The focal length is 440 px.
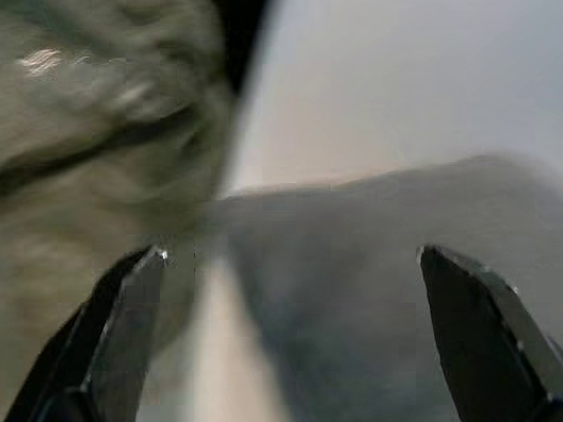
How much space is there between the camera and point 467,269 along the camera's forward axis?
0.09 metres

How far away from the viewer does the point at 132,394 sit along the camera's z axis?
0.08 meters

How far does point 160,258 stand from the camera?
0.342 ft

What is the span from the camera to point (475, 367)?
85mm

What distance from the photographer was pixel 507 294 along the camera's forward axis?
0.275 feet

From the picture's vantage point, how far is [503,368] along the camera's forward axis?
0.250 ft

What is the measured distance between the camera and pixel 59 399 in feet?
0.20

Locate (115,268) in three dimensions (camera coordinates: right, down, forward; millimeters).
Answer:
(-35, 12, 91)

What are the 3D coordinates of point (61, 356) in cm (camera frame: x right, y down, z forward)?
(-3.6, 2.3, 6.8)

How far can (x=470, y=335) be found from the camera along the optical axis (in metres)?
0.09

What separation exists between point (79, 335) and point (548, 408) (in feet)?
0.25

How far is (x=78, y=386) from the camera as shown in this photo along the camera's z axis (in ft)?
0.21

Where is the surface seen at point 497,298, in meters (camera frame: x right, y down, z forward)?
(0.040, 0.017, 0.083)
